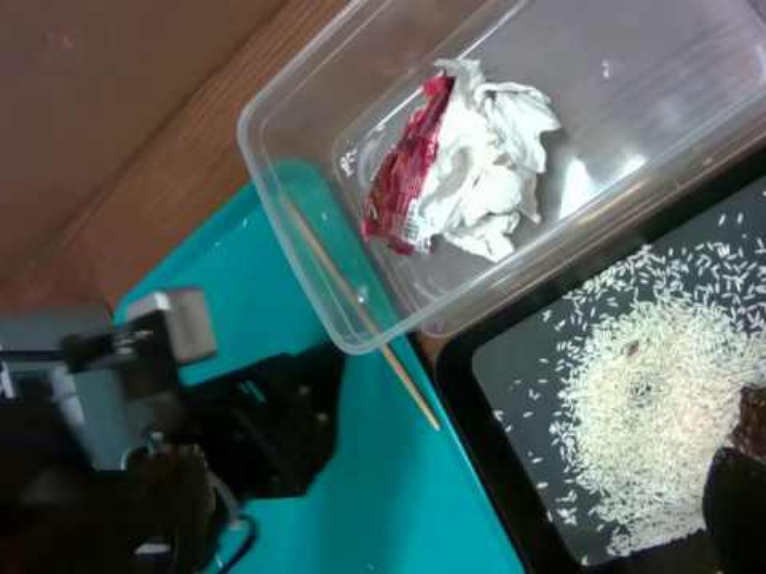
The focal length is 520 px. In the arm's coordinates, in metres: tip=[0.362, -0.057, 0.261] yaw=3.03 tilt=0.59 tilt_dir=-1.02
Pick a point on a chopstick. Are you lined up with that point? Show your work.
Chopstick: pixel (288, 206)
Where the gripper would land: (611, 346)
Offset right in the picture ~ -0.190 m
Offset up in the picture ~ 0.090 m
Picture right, in the arm's axes = (cos(yaw), sin(yaw)) = (cos(3.03), sin(3.03)) = (-0.994, 0.111)
Picture up, in the arm's axes = (-sin(yaw), cos(yaw)) = (-0.111, -0.994)
Move = offset right * picture right + offset up * picture up = -0.190 * (-0.994, 0.111) + 0.090 * (-0.111, -0.994) = (0.179, -0.111) m
Target = tip + move = (0.362, -0.057) + (0.179, -0.111) = (0.541, -0.168) m
Length of the move = sqrt(0.179**2 + (-0.111)**2) = 0.211 m
Lined up (within 0.02 m)? 0.211 >= 0.02, so no
